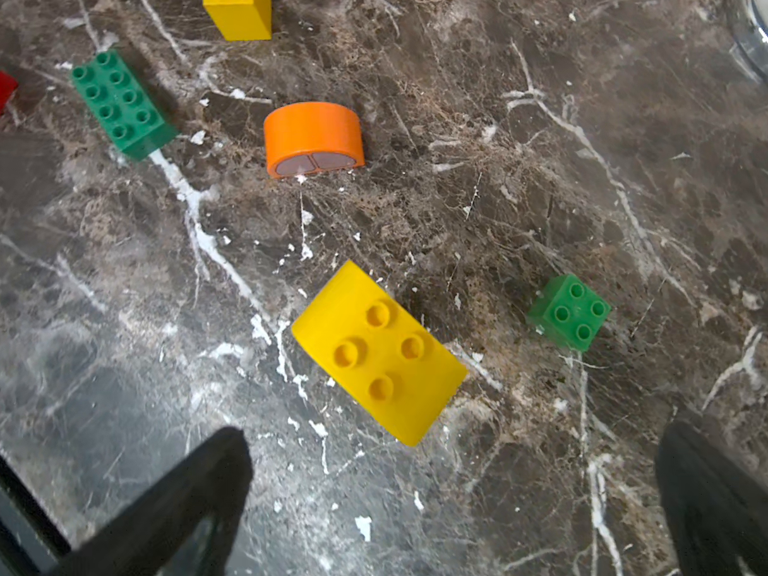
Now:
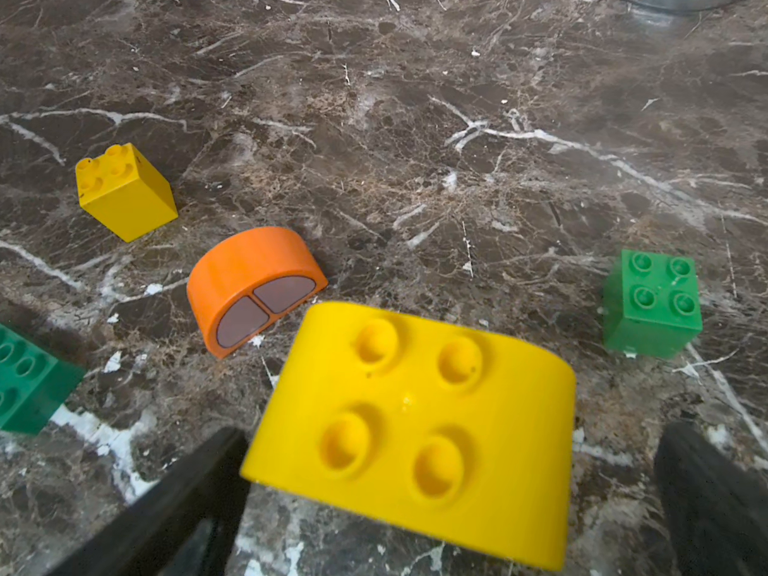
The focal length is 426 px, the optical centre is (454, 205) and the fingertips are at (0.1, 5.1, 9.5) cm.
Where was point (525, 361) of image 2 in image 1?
[446, 368]
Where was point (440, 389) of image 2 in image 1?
[398, 355]
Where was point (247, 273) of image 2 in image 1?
[313, 141]
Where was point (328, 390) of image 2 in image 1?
[346, 323]
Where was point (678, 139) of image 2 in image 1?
[679, 201]
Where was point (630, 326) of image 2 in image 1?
[545, 321]
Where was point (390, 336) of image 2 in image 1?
[386, 316]
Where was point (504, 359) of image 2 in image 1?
[434, 357]
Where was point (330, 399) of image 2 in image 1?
[346, 329]
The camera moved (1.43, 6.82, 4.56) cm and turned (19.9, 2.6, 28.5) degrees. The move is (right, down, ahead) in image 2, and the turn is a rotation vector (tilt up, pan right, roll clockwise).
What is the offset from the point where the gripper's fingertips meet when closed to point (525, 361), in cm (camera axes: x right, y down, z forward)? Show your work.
In image 1: (446, 368)
Lens distortion: small
Without the rotation = (446, 368) rotated by (-19.9, -2.6, -28.5) degrees = (562, 549)
Parallax in y = 549 - 361 = 188 px
Pixels from centre = 549 - 205 = 344 px
Depth = (focal length * move down - pixels from centre * move ahead) / parallax = (426 * 6.82 - 344 * 4.56) / 188 = (2905.32 - 1568.64) / 188 = 1336.68 / 188 = 7.1 cm
Right of the camera ≈ 1.2 cm
Down from the camera ≈ 2.4 cm
Offset = (right, down, depth) - fingertips = (1.2, 2.4, 7.1) - (0.1, 5.1, 9.5) = (1.1, -2.7, -2.4) cm
Between the fingers? no
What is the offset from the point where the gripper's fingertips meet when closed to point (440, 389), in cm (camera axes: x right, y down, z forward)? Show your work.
In image 1: (398, 355)
Lens distortion: small
Without the rotation = (398, 355) rotated by (-19.9, -2.6, -28.5) degrees = (503, 565)
Parallax in y = 565 - 389 = 176 px
Pixels from centre = 565 - 205 = 360 px
Depth = (focal length * move down - pixels from centre * move ahead) / parallax = (426 * 6.82 - 360 * 4.56) / 176 = (2905.32 - 1641.6) / 176 = 1263.72 / 176 = 7.2 cm
Right of the camera ≈ -0.2 cm
Down from the camera ≈ 2.9 cm
Offset = (right, down, depth) - fingertips = (-0.2, 2.9, 7.2) - (0.1, 5.1, 9.5) = (-0.3, -2.2, -2.3) cm
Between the fingers? no
